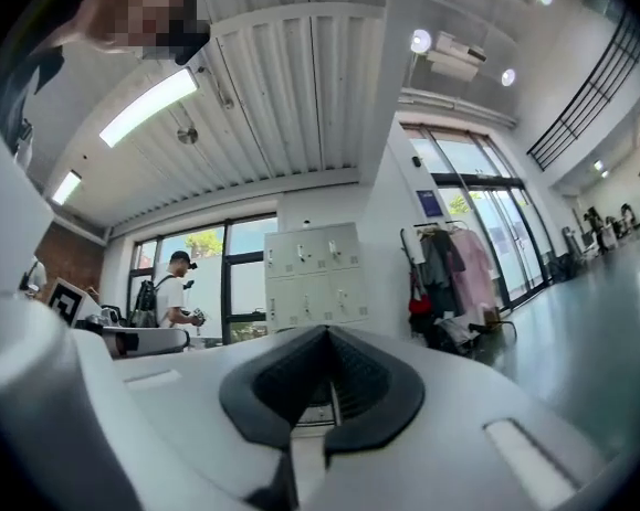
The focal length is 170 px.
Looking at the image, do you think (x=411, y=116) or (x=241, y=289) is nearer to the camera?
(x=241, y=289)

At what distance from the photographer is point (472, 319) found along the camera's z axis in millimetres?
1496

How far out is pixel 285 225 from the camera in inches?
85.27

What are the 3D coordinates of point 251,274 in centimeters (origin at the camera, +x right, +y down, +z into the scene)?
(-97.1, 27.3, 228.5)

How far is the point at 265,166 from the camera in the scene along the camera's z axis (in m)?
2.030

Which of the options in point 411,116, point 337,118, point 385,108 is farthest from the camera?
point 411,116

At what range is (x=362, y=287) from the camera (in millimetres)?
1403

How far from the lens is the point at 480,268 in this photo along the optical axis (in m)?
1.430

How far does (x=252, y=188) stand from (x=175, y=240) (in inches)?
76.71

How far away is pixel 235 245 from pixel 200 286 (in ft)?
2.805

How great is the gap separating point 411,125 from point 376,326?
4.676 m

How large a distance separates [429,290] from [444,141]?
402.0 cm

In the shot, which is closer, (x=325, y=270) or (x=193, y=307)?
(x=325, y=270)

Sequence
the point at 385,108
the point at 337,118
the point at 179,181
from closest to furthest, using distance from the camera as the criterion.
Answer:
the point at 385,108 < the point at 337,118 < the point at 179,181

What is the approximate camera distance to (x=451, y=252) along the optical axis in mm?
1474

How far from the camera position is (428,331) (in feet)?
4.592

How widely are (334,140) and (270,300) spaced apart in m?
1.929

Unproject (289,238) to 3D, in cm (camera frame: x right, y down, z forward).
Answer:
(-29.6, -15.7, 157.2)

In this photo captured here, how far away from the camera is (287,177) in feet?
7.393

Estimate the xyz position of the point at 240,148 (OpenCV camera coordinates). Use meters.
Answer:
(-0.972, -1.268, 1.675)

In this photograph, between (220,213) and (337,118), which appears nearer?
(337,118)

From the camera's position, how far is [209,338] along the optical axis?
205.8 cm

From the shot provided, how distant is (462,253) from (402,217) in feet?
2.916
